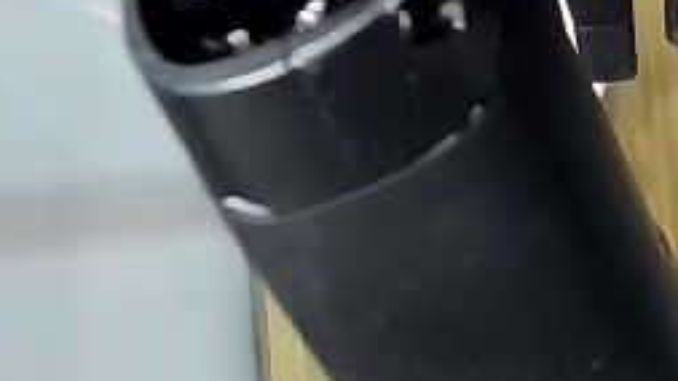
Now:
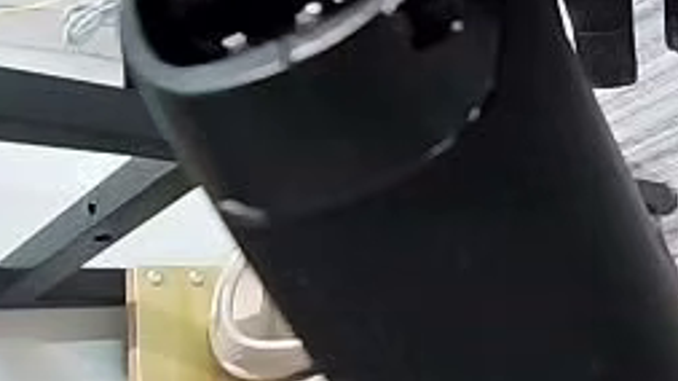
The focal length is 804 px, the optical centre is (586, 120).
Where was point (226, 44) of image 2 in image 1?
on the gripper
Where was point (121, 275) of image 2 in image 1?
out of view
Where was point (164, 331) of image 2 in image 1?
out of view
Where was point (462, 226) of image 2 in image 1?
on the gripper
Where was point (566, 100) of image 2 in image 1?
on the gripper
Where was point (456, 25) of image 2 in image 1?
on the gripper
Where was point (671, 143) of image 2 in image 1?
out of view
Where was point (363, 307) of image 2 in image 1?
on the gripper
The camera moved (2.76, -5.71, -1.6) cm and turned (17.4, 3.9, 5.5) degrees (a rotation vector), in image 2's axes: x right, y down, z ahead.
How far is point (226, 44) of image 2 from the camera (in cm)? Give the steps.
Same point in image 1: it moves with the camera, so can't triangulate
Depth ~ 6.2 cm
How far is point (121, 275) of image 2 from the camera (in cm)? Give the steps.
Same point in image 1: out of view, so can't triangulate
Depth ~ 62.2 cm
